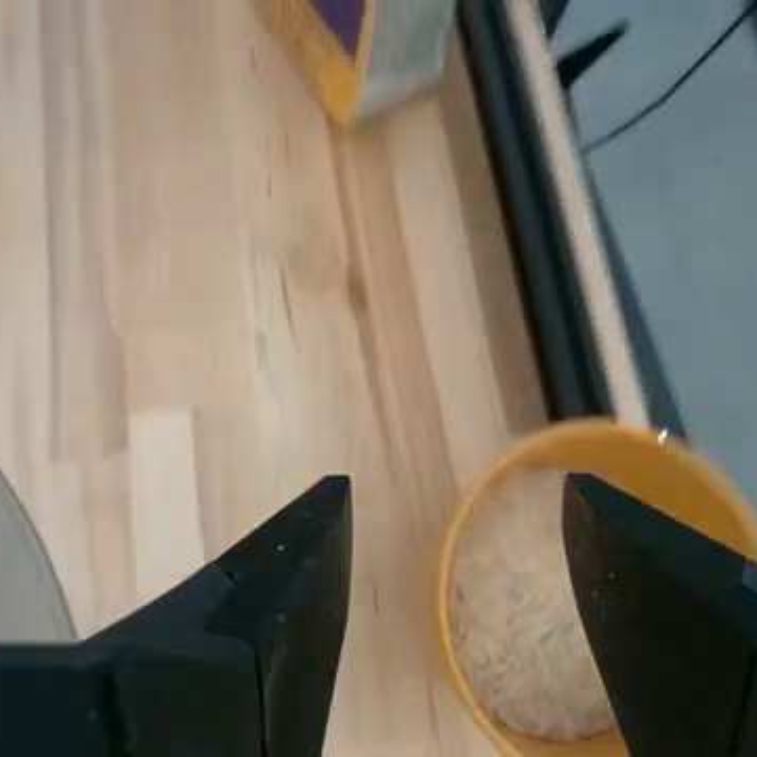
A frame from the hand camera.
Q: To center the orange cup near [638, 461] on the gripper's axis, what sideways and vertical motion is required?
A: 4.7 cm right and 2.0 cm down
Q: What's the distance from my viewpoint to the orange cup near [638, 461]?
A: Approx. 16.4 cm
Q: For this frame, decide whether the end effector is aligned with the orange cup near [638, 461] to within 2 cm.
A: No
